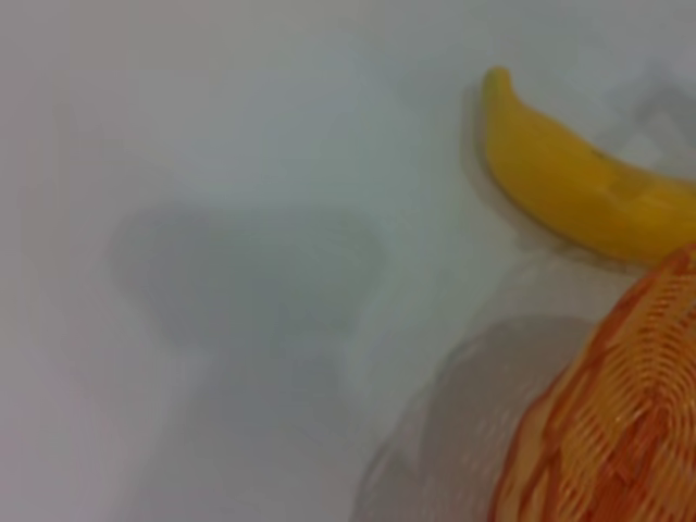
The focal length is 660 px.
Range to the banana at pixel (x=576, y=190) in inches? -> 11.5 inches
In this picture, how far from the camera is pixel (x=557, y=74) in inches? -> 14.5 inches
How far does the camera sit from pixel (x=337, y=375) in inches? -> 10.0 inches
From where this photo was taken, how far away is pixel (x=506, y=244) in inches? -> 12.0 inches
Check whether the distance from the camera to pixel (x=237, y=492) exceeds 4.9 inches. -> yes
